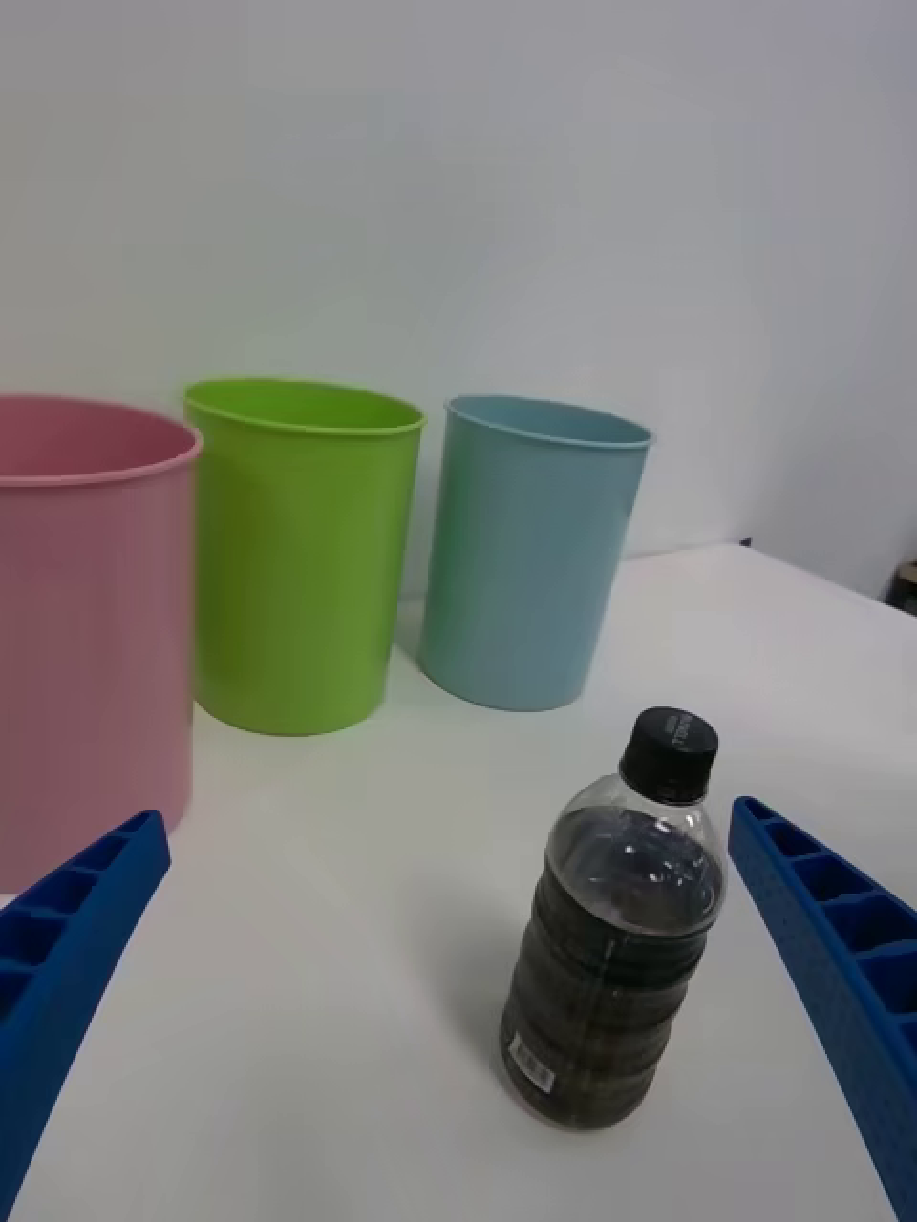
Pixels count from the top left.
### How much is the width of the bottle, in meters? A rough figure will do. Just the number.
0.06

